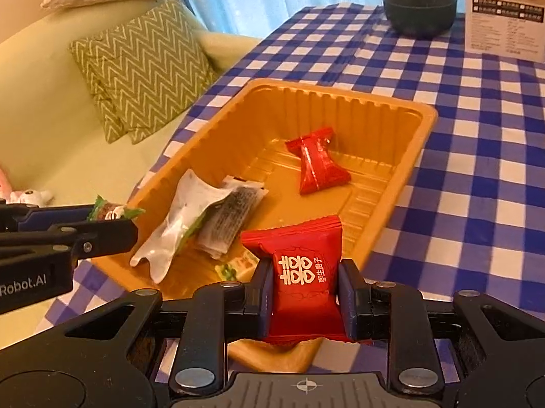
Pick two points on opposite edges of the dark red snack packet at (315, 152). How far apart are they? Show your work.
True span ≈ 5.8 cm
Opposite edges: (310, 133), (326, 187)
Span in pixels = √((326 - 310)² + (187 - 133)²) = 56 px
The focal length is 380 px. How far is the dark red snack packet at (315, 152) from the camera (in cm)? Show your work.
Distance from the camera = focal length · true span / span in pixels = 380 · 5.8 / 56 = 39.4 cm
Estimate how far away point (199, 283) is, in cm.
31.6
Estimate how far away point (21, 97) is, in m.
0.941
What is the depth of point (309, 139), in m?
0.383
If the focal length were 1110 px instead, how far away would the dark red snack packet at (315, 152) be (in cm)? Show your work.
Distance from the camera = focal length · true span / span in pixels = 1110 · 5.8 / 56 = 115.0 cm
